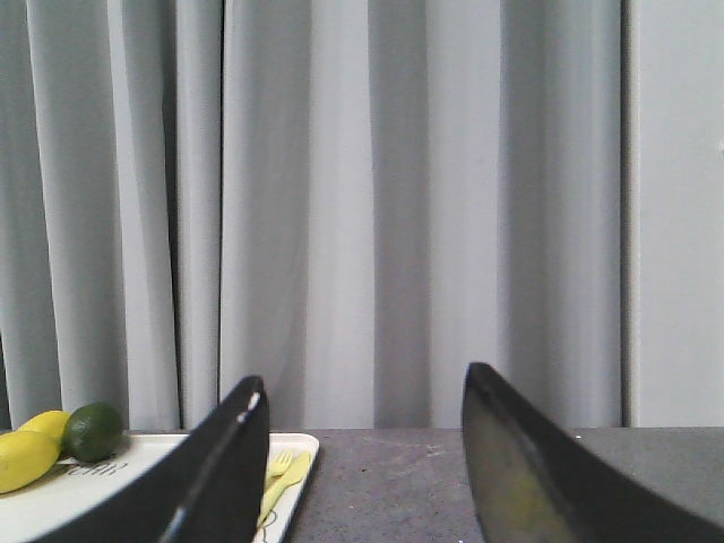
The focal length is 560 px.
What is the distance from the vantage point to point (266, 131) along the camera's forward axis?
76.1 centimetres

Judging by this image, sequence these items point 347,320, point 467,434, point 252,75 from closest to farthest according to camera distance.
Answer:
point 467,434, point 252,75, point 347,320

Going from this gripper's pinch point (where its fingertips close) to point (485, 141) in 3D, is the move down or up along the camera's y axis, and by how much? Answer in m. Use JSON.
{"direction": "up", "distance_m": 0.185}

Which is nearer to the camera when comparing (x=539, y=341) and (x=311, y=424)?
(x=539, y=341)

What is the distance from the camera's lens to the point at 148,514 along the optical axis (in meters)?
0.067

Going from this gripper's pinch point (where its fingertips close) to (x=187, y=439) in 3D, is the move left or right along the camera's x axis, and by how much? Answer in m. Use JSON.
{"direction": "left", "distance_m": 0.029}

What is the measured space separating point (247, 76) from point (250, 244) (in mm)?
223

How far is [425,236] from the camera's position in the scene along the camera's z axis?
0.771 metres

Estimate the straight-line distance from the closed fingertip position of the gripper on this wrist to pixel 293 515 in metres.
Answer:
0.500

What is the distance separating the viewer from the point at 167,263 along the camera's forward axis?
0.784m

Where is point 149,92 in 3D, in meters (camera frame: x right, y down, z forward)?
(-0.280, -0.223, 0.753)

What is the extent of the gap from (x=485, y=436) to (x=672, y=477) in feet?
2.042

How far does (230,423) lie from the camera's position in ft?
0.296

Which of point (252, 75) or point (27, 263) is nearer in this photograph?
point (252, 75)

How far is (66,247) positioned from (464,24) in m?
0.620

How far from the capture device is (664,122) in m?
0.691

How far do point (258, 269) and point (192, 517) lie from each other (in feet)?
2.370

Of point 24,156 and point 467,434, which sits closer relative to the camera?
point 467,434

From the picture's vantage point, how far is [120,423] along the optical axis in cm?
71.5

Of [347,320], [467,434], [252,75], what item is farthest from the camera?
[347,320]

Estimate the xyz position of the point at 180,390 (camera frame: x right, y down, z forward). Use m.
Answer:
(-0.257, 0.191, 0.808)

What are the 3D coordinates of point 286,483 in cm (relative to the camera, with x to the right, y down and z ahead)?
(-7.7, 24.3, 60.5)

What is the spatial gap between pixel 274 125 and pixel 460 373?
0.431 m

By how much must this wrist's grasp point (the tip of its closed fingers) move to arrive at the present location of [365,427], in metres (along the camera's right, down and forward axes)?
(0.008, 0.207, 0.675)

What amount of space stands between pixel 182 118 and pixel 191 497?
747 millimetres

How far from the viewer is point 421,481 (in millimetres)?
616

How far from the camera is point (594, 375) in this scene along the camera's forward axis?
0.747 m
